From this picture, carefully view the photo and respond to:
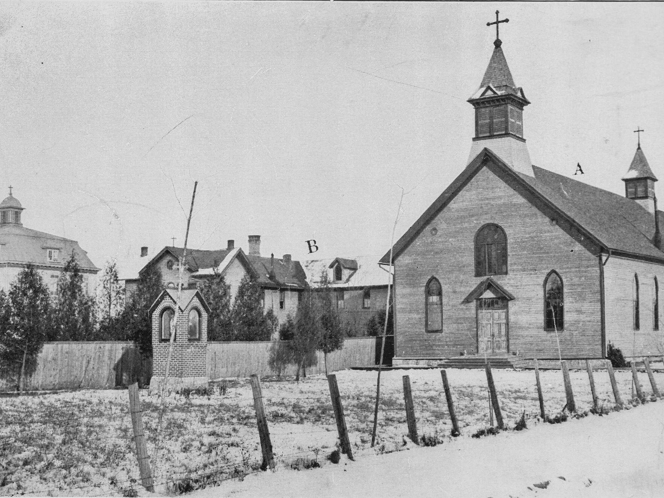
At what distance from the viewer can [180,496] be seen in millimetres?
11167

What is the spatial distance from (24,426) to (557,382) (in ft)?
58.7

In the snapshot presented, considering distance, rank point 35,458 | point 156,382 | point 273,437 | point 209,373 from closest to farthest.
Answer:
point 35,458 < point 273,437 < point 156,382 < point 209,373

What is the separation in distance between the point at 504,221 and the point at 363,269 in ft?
102

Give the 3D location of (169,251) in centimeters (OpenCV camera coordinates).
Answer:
(-851, 15, 4439)

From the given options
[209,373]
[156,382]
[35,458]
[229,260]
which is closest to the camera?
[35,458]

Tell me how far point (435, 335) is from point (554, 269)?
6217 millimetres

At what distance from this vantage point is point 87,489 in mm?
11628

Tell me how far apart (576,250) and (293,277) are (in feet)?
110

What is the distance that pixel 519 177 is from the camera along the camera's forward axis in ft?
119

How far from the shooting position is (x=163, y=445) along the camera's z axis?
15.1 m

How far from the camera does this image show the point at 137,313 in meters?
33.1

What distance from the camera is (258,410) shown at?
1298 cm

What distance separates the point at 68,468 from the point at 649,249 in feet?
108

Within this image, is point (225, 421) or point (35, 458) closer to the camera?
point (35, 458)

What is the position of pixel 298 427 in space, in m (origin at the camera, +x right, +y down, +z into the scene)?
(-0.69, 3.71, 17.50)

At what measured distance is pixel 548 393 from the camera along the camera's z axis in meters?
25.2

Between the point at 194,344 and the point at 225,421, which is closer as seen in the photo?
the point at 225,421

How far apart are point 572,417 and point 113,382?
62.7 feet

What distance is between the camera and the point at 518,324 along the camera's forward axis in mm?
36394

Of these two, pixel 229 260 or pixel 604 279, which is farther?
pixel 229 260

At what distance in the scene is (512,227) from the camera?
121 ft

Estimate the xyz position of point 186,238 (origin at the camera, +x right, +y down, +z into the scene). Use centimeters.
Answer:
(-227, -16, 1313)
